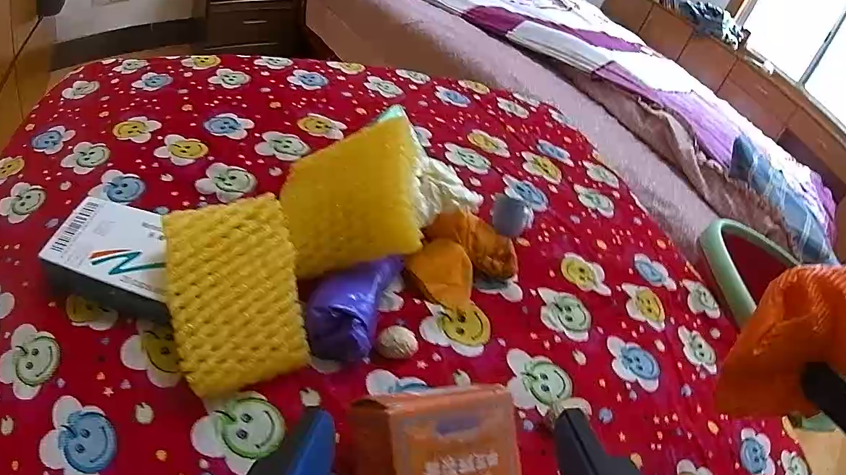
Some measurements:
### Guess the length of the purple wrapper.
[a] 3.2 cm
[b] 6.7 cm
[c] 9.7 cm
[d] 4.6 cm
[d]

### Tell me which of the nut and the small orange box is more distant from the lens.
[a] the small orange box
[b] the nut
[b]

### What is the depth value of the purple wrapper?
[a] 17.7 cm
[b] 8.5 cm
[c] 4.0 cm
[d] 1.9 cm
[a]

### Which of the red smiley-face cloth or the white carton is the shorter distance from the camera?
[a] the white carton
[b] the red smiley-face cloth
[b]

